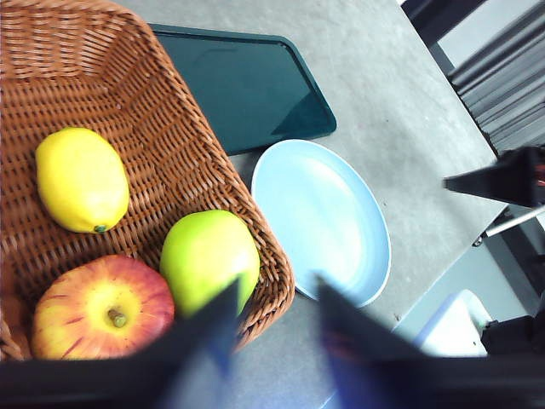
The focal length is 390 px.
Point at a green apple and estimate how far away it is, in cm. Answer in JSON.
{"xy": [209, 261], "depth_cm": 25.2}
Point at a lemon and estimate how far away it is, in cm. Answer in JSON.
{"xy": [80, 178], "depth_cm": 24.6}
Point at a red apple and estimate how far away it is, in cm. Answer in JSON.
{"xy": [102, 308], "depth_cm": 20.9}
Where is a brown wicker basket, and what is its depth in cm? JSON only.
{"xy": [195, 162], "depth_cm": 32.7}
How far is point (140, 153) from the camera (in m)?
0.340
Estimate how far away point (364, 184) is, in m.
0.510
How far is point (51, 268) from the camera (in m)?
0.262
